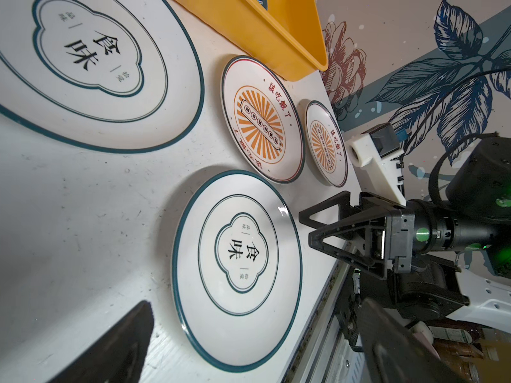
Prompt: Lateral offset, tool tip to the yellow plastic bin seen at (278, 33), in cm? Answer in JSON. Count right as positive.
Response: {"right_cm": 3.6}

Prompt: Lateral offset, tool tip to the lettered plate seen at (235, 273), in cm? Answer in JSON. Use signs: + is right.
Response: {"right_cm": -1.8}

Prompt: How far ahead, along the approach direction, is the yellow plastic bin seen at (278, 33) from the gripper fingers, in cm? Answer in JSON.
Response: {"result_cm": 28.3}

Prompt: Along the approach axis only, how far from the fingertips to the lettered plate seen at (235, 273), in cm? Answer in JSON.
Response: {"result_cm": 10.0}

